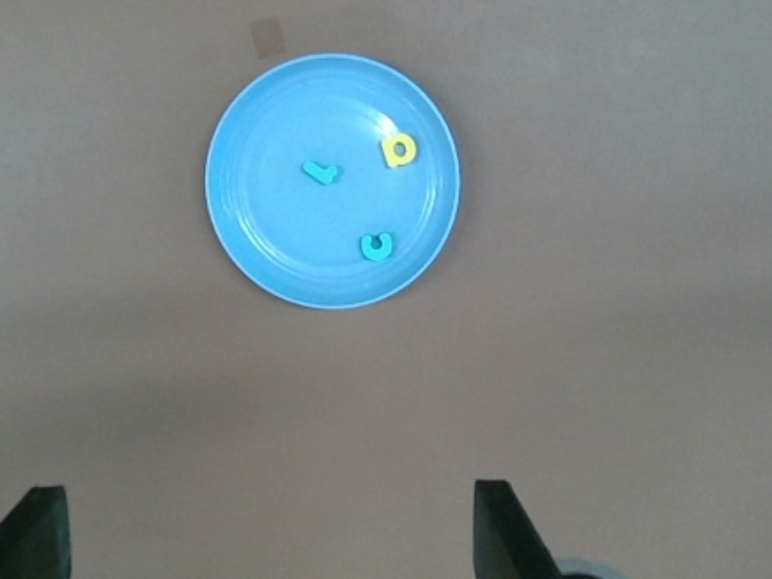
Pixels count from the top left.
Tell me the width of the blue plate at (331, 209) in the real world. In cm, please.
about 19.6 cm
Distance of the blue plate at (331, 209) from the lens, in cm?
about 55.3 cm
